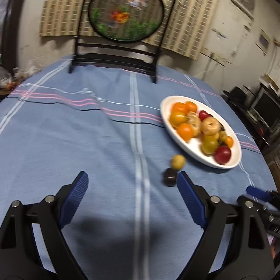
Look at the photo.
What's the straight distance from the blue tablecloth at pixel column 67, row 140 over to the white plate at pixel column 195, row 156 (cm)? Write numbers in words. twenty-three centimetres
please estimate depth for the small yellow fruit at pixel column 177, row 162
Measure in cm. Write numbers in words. twenty-two centimetres
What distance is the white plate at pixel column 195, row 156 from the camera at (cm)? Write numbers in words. twenty-three centimetres
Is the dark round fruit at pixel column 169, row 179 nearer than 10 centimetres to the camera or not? no
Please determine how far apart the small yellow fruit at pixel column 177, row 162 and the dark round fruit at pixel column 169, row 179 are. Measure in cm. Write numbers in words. four centimetres
